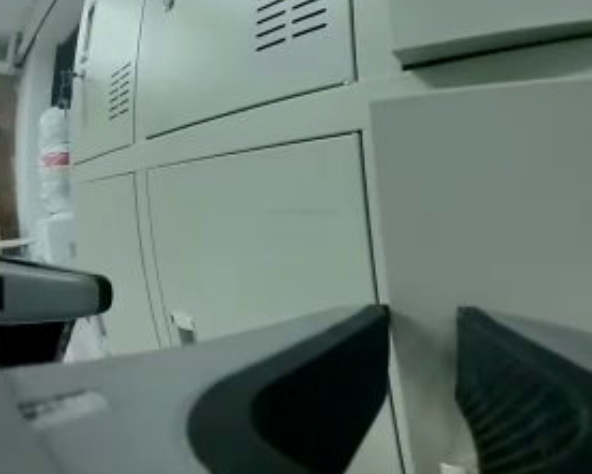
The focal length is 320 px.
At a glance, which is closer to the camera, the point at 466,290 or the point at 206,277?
the point at 466,290

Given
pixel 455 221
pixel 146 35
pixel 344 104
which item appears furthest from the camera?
pixel 146 35

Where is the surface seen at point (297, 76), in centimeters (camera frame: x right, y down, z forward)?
(-0.5, -10.8, 20.9)

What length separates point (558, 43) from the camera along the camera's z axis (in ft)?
0.328

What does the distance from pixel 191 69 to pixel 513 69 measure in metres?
0.278

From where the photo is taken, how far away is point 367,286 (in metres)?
0.203

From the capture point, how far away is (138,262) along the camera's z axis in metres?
0.408

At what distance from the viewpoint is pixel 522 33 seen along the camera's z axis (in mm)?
103

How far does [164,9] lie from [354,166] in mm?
306

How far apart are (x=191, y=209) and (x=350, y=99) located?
0.187m

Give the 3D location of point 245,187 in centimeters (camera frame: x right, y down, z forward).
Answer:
(-3.9, -3.6, 25.8)

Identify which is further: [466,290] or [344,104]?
[344,104]

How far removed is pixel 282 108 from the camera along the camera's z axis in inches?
8.71

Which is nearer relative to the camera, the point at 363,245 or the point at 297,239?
the point at 363,245

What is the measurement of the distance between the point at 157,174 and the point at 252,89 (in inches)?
6.28

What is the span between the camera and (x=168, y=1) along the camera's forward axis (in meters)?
0.311

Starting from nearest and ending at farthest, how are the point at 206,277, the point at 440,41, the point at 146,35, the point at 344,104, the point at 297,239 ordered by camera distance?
the point at 440,41, the point at 344,104, the point at 297,239, the point at 206,277, the point at 146,35

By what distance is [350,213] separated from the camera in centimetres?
20.0

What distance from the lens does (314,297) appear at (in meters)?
0.233

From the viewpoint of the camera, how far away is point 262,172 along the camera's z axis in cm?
24.3

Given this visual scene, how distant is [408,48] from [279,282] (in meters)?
0.183

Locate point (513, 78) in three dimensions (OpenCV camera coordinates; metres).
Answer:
(0.104, -0.076, 0.120)
